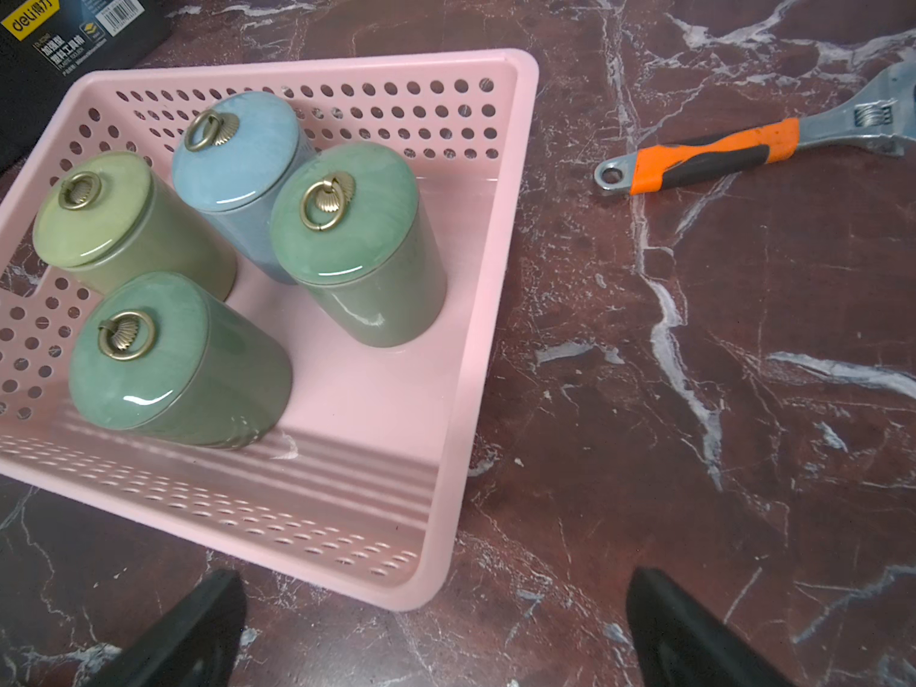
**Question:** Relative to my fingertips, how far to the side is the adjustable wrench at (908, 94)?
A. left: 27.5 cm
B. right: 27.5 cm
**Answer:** B

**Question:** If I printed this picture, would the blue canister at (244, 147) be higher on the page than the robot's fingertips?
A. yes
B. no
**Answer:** A

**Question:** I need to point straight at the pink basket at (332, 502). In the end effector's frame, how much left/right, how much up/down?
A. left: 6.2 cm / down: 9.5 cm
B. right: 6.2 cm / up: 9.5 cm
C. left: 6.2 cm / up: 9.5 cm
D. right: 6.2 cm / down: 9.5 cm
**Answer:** A

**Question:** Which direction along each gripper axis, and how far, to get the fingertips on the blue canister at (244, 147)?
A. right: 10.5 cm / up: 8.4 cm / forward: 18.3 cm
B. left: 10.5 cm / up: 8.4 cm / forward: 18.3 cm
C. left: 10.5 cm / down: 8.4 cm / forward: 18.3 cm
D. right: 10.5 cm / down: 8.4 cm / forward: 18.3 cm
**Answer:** B

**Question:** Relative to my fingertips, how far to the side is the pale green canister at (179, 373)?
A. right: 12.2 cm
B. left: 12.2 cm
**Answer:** B

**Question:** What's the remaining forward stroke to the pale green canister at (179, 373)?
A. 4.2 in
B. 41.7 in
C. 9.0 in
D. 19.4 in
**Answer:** A

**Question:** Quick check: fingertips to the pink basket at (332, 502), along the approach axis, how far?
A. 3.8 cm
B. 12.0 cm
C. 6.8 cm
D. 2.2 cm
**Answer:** B

